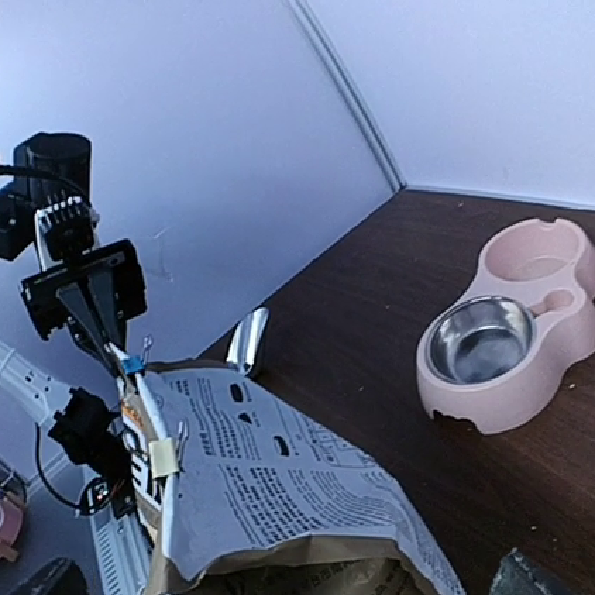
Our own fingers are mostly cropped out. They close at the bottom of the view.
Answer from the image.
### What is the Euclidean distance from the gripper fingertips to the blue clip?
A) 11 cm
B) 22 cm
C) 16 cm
B) 22 cm

